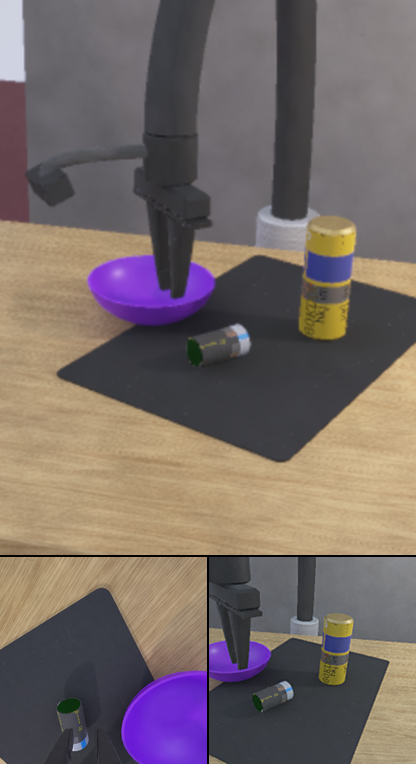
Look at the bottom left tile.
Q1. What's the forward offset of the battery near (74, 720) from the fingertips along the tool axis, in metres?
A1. Roughly 0.047 m ahead of the tips.

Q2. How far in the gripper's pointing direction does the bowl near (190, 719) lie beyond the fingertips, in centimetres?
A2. 6.9 cm along the approach axis.

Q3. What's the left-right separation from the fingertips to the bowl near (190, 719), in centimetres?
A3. For the bowl near (190, 719): 14.0 cm right.

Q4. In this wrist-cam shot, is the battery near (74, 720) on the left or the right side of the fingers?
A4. Left for the battery near (74, 720).

